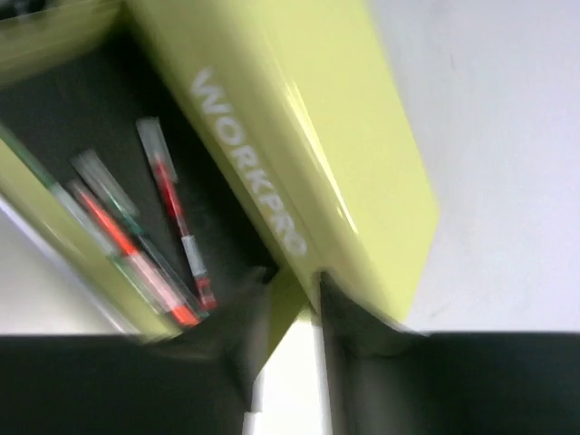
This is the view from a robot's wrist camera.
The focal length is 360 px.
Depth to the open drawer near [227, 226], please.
Somewhere near 11.4 in.

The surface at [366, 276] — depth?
It's 8.8 in away.

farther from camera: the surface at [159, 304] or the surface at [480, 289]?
The surface at [480, 289] is the more distant one.

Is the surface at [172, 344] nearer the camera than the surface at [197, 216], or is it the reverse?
The surface at [172, 344].

